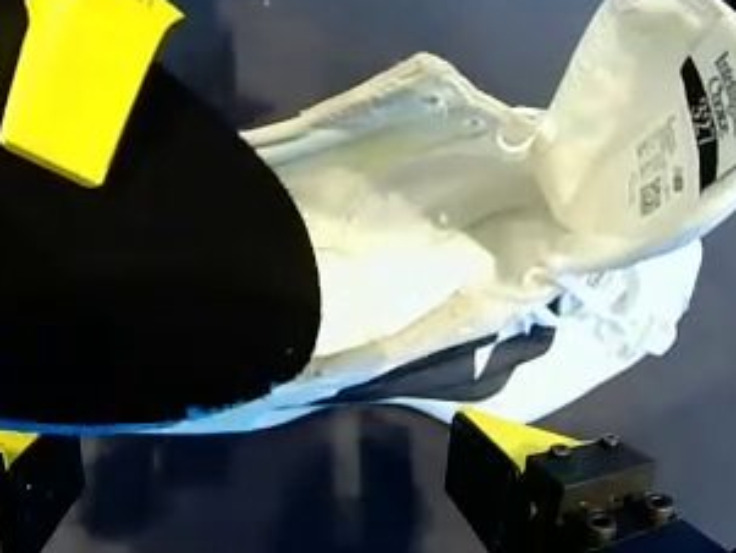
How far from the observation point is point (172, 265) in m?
0.088

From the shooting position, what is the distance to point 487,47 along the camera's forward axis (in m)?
0.307

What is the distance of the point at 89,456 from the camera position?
0.584 ft

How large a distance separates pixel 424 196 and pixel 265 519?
0.460ft

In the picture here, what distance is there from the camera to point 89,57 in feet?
0.235

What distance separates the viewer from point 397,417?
21.4 centimetres

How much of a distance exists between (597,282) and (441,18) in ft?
0.743

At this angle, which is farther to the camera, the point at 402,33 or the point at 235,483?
the point at 402,33

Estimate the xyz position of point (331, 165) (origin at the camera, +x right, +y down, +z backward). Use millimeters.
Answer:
(-12, -36, -165)

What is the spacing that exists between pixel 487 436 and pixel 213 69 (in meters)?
0.237

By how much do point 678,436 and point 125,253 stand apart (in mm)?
286

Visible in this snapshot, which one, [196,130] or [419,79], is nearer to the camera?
[196,130]

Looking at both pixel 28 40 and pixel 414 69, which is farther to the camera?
pixel 414 69

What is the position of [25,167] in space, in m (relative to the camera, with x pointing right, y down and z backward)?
(-0.052, -0.016, -0.066)

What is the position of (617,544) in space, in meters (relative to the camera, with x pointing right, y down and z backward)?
(0.038, 0.040, -0.063)

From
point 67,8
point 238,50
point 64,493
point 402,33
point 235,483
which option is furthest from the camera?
point 402,33

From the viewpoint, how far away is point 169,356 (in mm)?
80

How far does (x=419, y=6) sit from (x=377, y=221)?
0.192m

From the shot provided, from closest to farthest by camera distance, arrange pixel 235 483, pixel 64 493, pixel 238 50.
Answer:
pixel 64 493 → pixel 235 483 → pixel 238 50

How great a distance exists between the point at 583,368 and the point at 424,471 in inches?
3.05

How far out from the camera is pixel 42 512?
7.9cm

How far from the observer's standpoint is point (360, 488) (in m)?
0.200

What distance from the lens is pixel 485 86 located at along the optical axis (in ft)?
0.961
